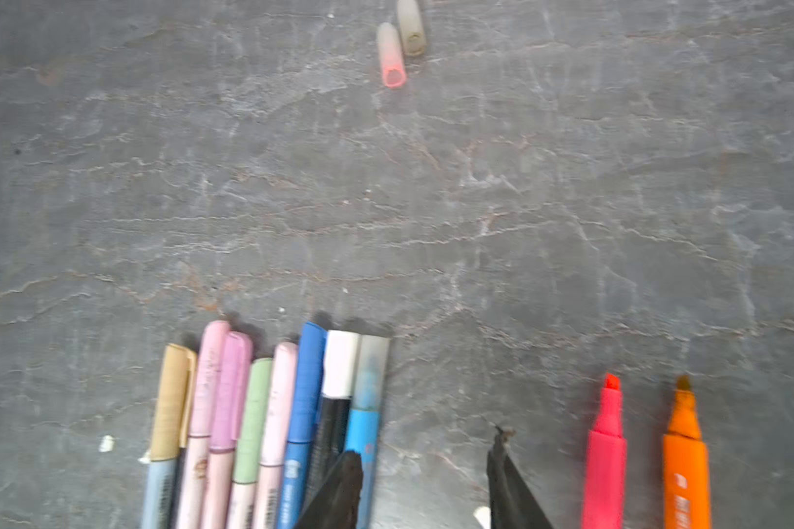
which direction should the robot hand go, and how much, to face the red-pink marker @ (605,481) straight on
Measure in mm.
Right: 82 mm, down: 50 mm.
I need to line up with the pens. How far sideways (mm)?
Left: 76 mm.
How should I move — left/right, up/down — so the gripper aims at the orange marker @ (685,486) (mm)?
Right: 113 mm, down: 47 mm.
